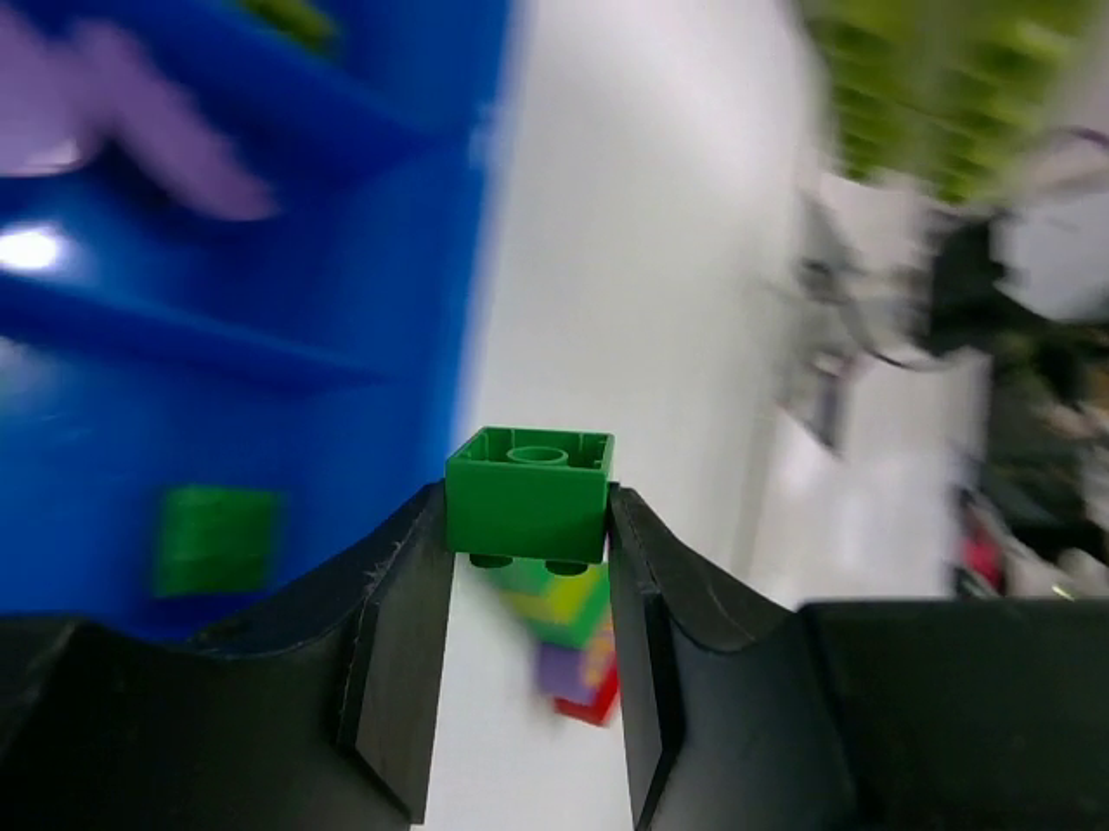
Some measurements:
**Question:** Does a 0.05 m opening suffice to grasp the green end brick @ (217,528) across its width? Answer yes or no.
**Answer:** yes

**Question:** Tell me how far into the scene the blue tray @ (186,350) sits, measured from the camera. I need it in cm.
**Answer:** 19.8

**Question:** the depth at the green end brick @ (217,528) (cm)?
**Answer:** 20.5

